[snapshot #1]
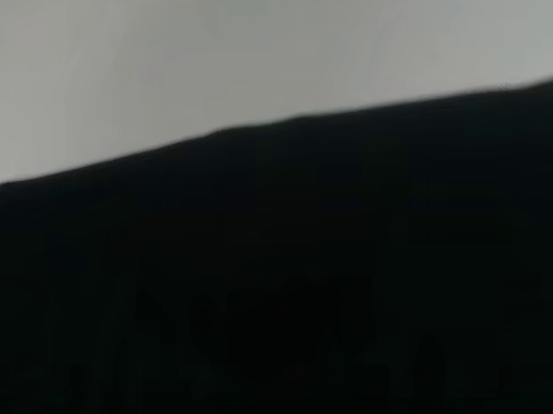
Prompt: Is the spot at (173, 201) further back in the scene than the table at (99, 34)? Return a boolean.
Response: false

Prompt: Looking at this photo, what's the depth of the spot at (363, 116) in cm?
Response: 49.6 cm

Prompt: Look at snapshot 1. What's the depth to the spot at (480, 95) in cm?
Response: 47.3 cm

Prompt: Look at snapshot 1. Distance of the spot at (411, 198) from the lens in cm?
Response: 44.1 cm

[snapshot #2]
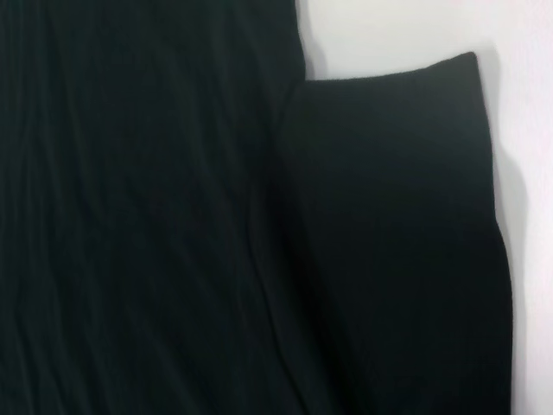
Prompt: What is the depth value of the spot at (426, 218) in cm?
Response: 20.9 cm

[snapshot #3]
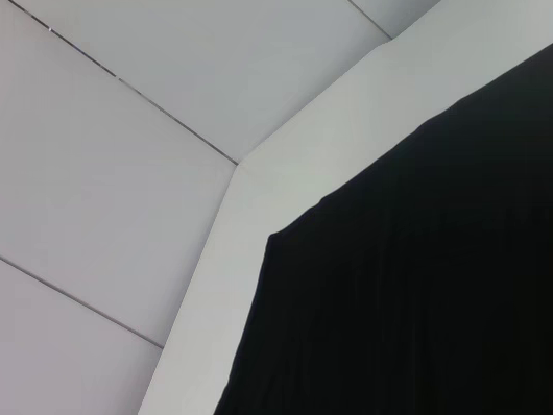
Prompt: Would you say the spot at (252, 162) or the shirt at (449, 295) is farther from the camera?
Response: the spot at (252, 162)

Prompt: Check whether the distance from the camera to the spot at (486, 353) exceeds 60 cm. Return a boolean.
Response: false

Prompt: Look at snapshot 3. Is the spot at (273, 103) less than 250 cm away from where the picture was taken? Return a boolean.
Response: true

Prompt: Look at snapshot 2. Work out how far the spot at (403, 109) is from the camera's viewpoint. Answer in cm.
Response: 22.3 cm

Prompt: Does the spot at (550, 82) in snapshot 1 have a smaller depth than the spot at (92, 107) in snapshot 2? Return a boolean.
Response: false

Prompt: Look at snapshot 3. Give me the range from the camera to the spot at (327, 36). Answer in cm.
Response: 103.1 cm

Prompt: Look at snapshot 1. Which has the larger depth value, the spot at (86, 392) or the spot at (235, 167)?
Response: the spot at (235, 167)

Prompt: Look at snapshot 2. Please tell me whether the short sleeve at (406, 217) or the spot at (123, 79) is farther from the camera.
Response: the spot at (123, 79)

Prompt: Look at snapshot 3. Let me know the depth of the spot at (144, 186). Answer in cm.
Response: 110.9 cm

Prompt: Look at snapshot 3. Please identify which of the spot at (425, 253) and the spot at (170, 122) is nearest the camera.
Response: the spot at (425, 253)

